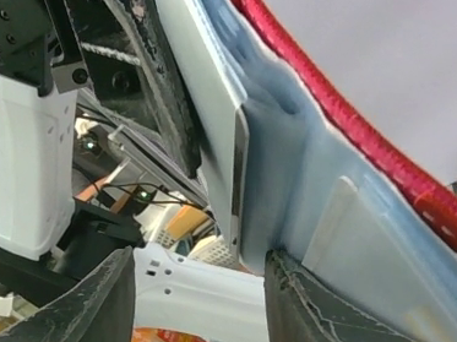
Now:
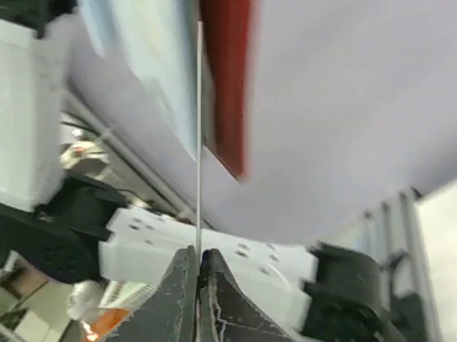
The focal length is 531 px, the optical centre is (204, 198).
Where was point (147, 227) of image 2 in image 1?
[165, 271]
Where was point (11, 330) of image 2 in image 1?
hidden
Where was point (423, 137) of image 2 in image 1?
out of view
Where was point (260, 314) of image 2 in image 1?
on the gripper
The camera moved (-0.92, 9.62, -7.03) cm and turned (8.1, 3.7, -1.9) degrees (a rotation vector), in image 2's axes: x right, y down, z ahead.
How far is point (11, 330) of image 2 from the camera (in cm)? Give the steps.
Match in image 1: hidden, so can't triangulate
Estimated depth: about 492.9 cm
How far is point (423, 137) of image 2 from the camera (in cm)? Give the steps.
Match in image 1: out of view, so can't triangulate
Estimated depth: about 71.2 cm
